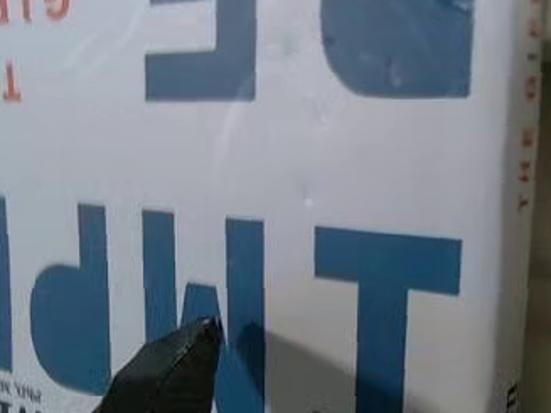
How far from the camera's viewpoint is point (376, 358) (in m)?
0.100

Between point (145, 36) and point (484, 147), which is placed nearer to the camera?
point (484, 147)

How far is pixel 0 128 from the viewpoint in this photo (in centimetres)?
14.1

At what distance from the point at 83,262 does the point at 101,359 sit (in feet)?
0.061

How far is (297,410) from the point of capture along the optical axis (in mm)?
106

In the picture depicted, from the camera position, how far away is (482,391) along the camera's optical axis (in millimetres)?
94

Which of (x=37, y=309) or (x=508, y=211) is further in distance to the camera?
(x=37, y=309)

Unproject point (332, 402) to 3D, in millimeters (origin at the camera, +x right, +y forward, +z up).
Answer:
(9, 103, -30)

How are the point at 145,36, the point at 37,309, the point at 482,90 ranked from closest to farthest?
the point at 482,90 < the point at 145,36 < the point at 37,309

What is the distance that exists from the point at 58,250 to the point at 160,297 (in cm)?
2.5

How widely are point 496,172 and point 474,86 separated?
0.037 feet

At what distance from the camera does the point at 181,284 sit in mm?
121

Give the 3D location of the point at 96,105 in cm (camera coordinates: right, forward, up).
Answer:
(-3.0, 12.6, 1.7)

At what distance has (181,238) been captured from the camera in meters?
0.119

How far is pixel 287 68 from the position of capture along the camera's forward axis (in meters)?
0.104

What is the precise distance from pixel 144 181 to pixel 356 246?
41mm

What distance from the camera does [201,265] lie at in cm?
11.8

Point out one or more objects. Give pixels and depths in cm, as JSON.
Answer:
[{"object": "book", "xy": [226, 179], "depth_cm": 11.3}]
